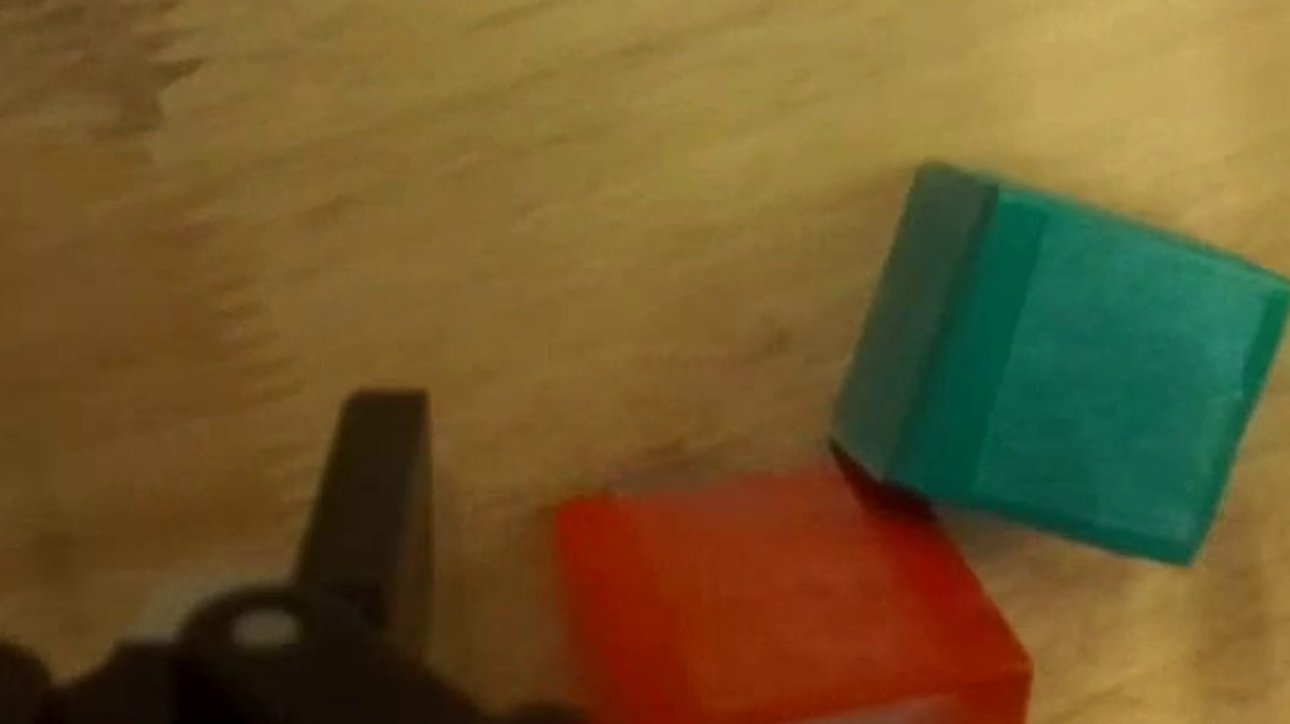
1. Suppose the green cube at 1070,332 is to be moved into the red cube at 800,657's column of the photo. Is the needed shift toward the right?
No.
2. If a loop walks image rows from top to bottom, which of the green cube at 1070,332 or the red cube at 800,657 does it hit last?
The red cube.
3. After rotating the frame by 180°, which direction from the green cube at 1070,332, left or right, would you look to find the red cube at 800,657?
Right.
